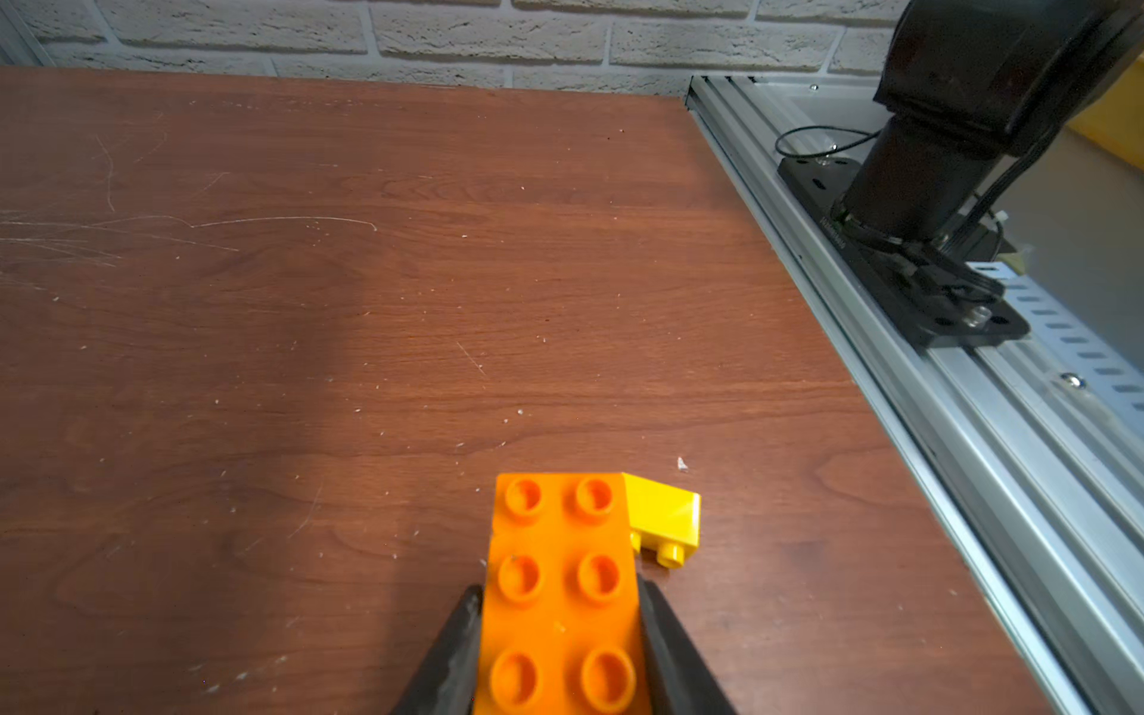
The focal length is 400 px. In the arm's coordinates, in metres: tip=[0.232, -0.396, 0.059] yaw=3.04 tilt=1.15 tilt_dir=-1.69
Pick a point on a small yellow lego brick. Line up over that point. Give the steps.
Small yellow lego brick: at (661, 507)
Spot straight below the gripper: (563, 595)
Error right in the image ≈ 0.036 m
Error up in the image ≈ 0.033 m
Image right, in the arm's axes = (cos(yaw), sin(yaw)) = (cos(3.04), sin(3.04)) = (-0.995, 0.101)
Image up, in the arm's axes = (-sin(yaw), cos(yaw)) = (-0.101, -0.995)
Move = error right · image right + error up · image up = 0.036 · (-0.995, 0.101) + 0.033 · (-0.101, -0.995) = (-0.039, -0.029) m
Target = tip + move = (0.232, -0.396) + (-0.039, -0.029) = (0.193, -0.425) m
Distance to move = √((-0.039)² + (-0.029)²) = 0.049 m
Lined up before the move (within 0.02 m)? 0.049 ≥ 0.02, so no
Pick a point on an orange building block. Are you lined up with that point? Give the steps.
Orange building block: at (562, 651)
Spot straight below the gripper: (563, 595)
Error right in the image ≈ 0.000 m
Error up in the image ≈ -0.011 m
Image right, in the arm's axes = (cos(yaw), sin(yaw)) = (cos(3.04), sin(3.04)) = (-0.995, 0.101)
Image up, in the arm's axes = (-sin(yaw), cos(yaw)) = (-0.101, -0.995)
Move = error right · image right + error up · image up = 0.000 · (-0.995, 0.101) + (-0.011) · (-0.101, -0.995) = (0.001, 0.011) m
Target = tip + move = (0.232, -0.396) + (0.001, 0.011) = (0.233, -0.385) m
Distance to move = √(0.001² + 0.011²) = 0.011 m
Lined up (within 0.02 m)? 0.011 < 0.02, so yes
